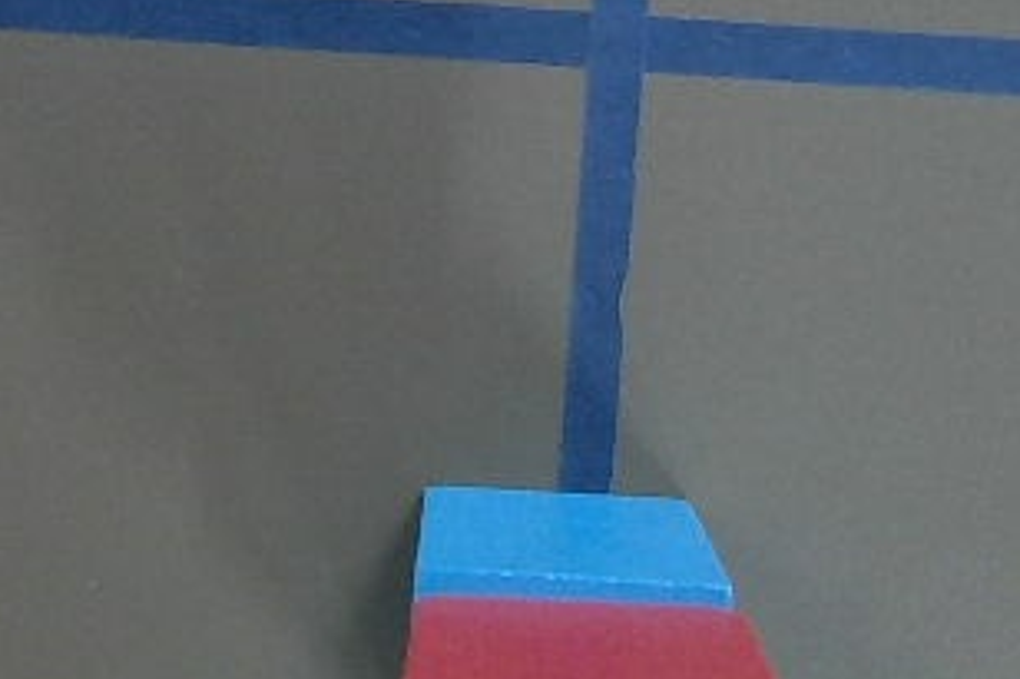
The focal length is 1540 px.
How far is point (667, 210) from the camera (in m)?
0.277
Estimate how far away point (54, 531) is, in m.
0.280
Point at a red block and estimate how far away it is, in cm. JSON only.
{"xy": [488, 657], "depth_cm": 21.1}
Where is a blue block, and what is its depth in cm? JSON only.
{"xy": [488, 541], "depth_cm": 24.8}
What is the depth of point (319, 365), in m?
0.278
